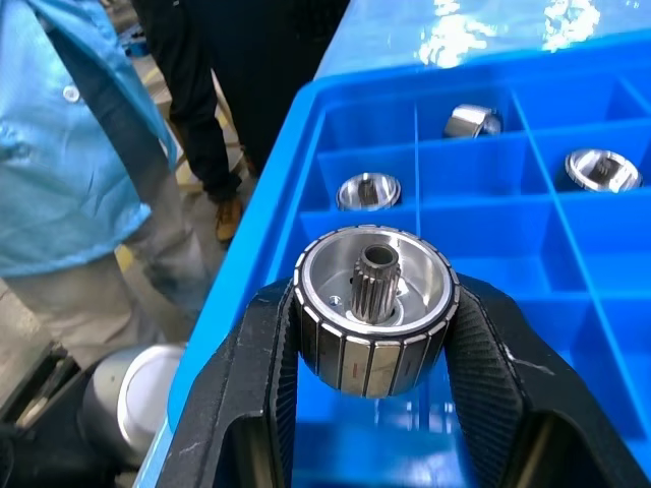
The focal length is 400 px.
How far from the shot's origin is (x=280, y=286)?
0.283ft

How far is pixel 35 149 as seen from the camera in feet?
1.439

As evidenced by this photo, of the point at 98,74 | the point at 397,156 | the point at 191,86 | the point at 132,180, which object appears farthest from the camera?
the point at 191,86

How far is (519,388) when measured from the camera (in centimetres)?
6.1

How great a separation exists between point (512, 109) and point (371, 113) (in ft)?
0.250

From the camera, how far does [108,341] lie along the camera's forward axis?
0.703 meters

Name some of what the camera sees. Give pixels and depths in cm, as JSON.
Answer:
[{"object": "metal roller", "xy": [375, 306], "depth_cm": 7.9}, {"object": "blue coat", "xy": [61, 153], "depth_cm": 46.5}]

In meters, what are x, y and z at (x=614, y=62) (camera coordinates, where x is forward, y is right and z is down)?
(0.200, 0.147, -0.092)

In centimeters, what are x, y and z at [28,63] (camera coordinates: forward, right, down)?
(42.2, -31.3, -19.5)

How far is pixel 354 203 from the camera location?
195 millimetres

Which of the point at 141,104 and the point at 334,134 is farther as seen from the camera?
the point at 141,104

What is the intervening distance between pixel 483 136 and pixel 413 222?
2.42 inches

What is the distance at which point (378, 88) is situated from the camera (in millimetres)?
228

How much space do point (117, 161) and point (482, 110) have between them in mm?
492

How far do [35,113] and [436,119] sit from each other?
436 mm

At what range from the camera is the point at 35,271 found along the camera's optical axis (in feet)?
1.737

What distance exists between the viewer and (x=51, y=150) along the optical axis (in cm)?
45.4

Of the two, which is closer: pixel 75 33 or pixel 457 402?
pixel 457 402
